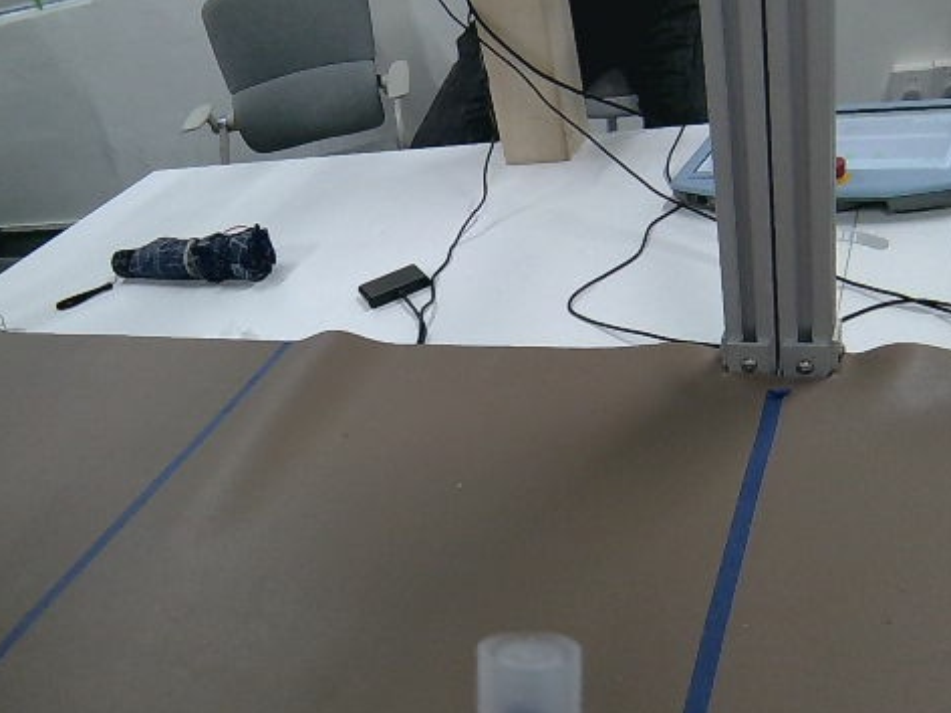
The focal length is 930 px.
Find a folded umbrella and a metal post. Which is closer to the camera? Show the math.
Folded umbrella: at (194, 254), depth ~ 118.8 cm
Metal post: at (776, 156), depth ~ 50.2 cm
Comparison: 50.2 < 118.8
Answer: metal post
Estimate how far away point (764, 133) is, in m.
0.497
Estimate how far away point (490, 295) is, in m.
0.996
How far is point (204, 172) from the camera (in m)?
1.604
